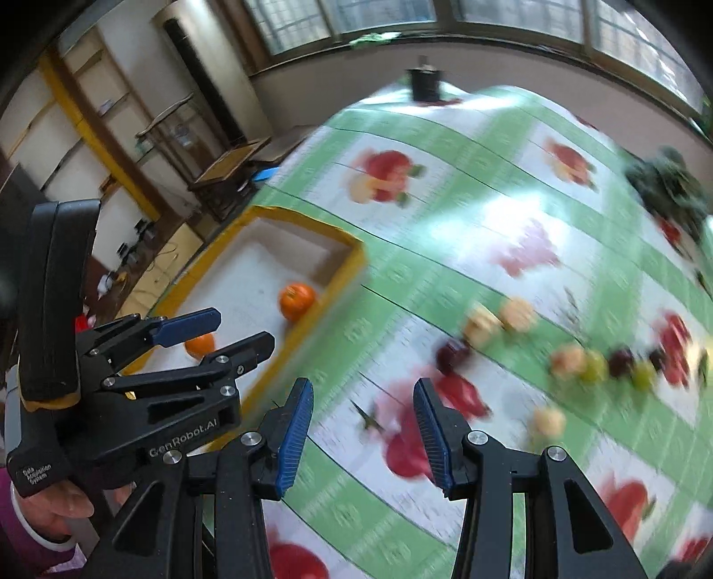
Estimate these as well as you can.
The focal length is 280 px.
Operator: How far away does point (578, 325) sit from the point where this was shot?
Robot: roughly 18.4 cm
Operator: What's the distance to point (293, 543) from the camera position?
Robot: roughly 16.2 cm
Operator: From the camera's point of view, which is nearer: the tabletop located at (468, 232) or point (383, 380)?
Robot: point (383, 380)
